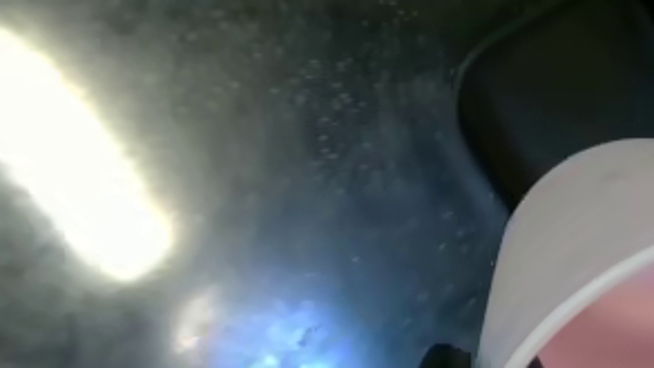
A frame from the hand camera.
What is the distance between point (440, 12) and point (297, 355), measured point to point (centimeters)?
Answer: 12.1 centimeters
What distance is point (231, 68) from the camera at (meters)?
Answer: 0.227 meters
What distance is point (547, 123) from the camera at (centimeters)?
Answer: 23.2 centimeters
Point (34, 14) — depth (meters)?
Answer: 0.222 meters
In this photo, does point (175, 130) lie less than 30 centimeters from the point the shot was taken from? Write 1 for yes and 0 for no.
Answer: 1
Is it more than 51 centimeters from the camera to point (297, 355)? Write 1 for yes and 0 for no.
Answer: 0
